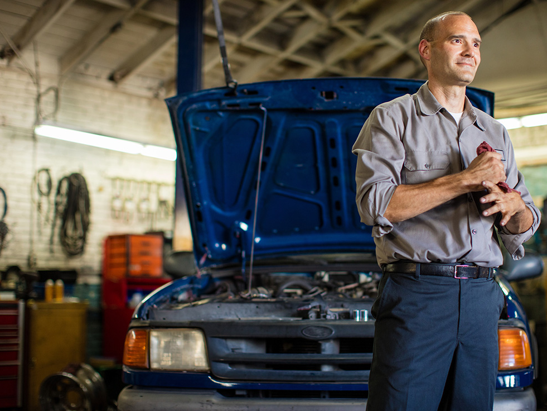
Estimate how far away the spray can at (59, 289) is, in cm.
572.3
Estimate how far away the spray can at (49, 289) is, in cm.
571.5
